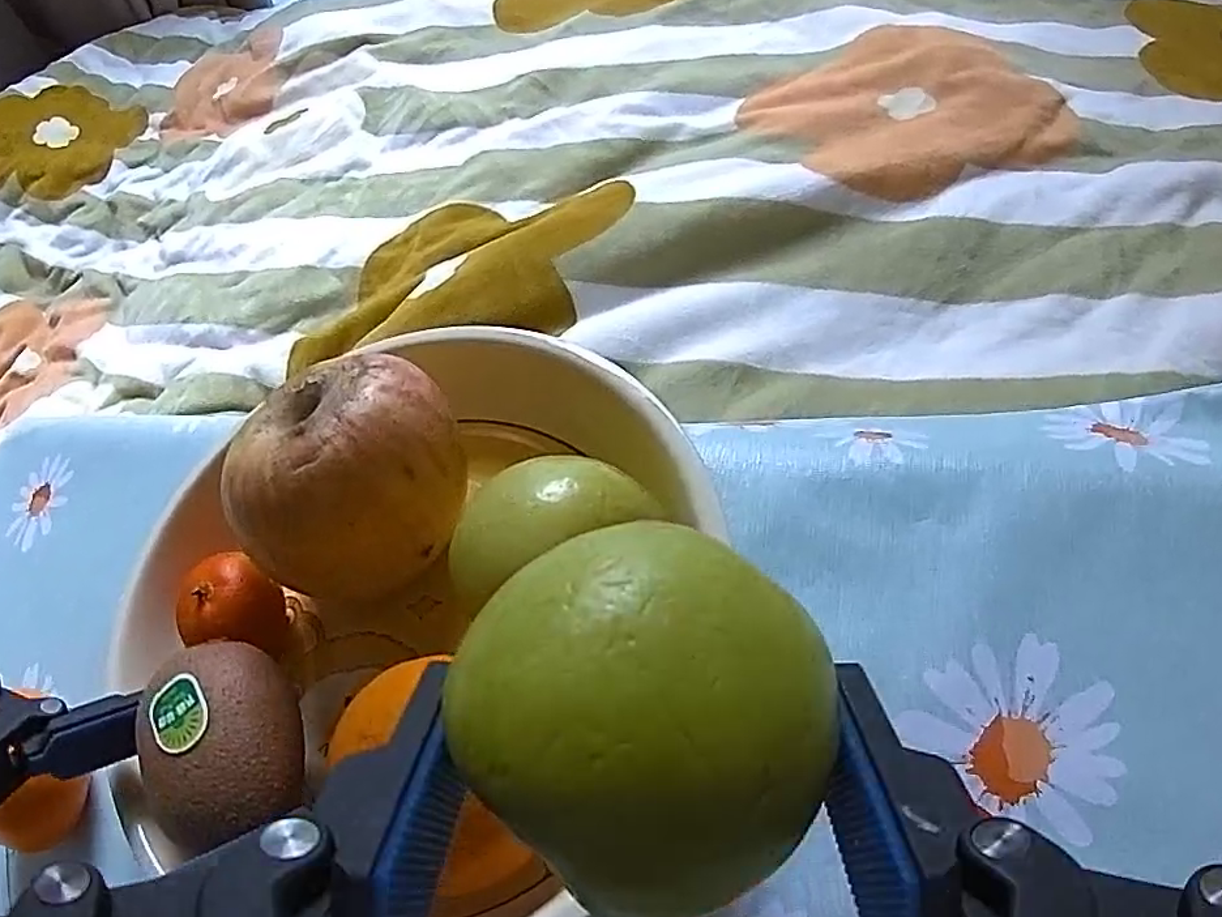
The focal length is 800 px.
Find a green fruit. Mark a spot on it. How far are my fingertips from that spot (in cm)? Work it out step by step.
Where the fingertips would meet: pixel (646, 704), depth ≈ 12.9 cm
Green fruit: pixel (639, 702), depth ≈ 8.6 cm
Ahead = object depth - fingertip depth = 8.6 - 12.9 = -4.3 cm
Right of the fingertips ≈ -0.1 cm
Down from the fingertips ≈ -1.3 cm
Distance = √(ahead² + right² + down²) = √((-4.3)² + (-0.1)² + (-1.3)²) = 4.5 cm
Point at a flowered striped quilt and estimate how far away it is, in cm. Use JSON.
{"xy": [806, 160], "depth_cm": 56.7}
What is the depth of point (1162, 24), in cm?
60.5
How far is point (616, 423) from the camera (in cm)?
22.7
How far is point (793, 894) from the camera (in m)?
0.175
